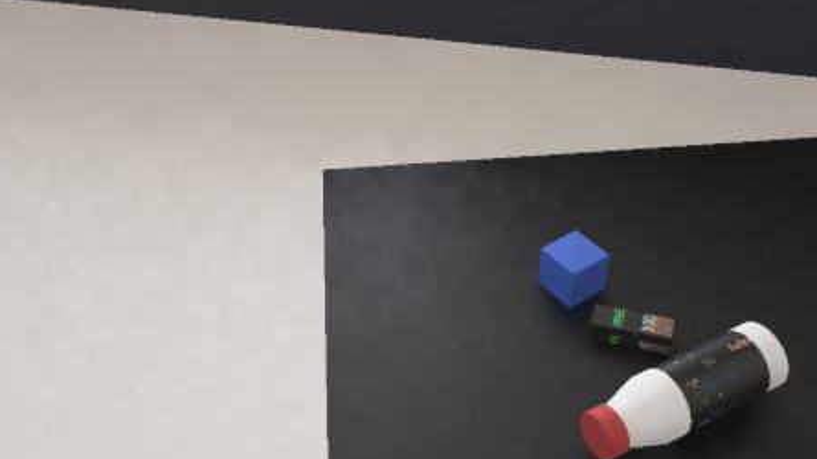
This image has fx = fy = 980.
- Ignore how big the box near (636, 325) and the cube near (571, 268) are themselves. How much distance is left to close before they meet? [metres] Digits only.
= 0.016
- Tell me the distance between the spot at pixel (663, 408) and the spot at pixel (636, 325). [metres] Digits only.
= 0.090
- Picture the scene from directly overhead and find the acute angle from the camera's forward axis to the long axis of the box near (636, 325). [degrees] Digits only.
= 71
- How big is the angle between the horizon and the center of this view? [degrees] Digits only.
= 40
